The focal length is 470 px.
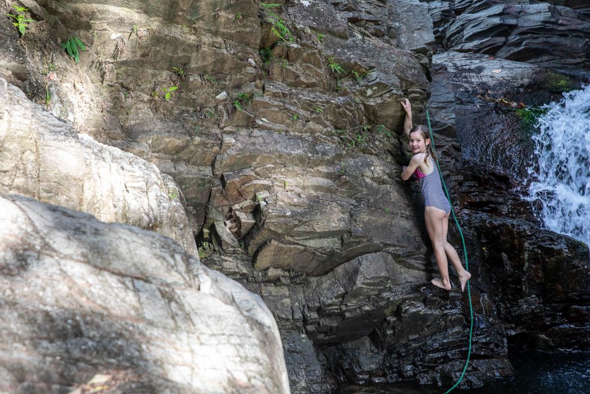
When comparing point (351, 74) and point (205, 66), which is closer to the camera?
point (205, 66)

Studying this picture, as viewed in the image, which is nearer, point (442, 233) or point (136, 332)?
point (136, 332)

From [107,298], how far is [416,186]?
197 inches

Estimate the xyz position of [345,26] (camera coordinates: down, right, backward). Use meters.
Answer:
(-2.52, 0.74, -7.03)

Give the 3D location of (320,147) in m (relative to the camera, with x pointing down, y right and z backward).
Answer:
(-0.62, 0.32, -5.93)

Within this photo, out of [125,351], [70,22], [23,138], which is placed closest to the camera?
[125,351]

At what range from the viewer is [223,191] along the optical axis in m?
5.32

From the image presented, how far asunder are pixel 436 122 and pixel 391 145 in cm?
143

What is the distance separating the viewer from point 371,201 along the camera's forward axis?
19.3 ft

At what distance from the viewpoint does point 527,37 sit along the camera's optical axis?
10.2 metres

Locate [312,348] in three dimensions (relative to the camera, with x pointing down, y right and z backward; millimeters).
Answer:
(1682, 199, -5250)

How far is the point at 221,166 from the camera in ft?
17.6

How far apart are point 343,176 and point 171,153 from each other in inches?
81.1

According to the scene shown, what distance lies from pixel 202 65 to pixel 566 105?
22.4 ft

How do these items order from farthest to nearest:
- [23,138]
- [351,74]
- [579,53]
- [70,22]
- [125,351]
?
[579,53] → [351,74] → [70,22] → [23,138] → [125,351]

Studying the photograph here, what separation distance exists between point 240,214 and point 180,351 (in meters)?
3.09

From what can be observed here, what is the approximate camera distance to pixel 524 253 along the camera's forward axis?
6.21 metres

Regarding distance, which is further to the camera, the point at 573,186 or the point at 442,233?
the point at 573,186

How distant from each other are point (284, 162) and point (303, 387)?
97.9 inches

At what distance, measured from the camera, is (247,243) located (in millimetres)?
5230

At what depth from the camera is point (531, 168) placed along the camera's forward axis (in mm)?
7437

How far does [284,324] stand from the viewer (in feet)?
16.8

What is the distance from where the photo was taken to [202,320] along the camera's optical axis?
7.90 ft
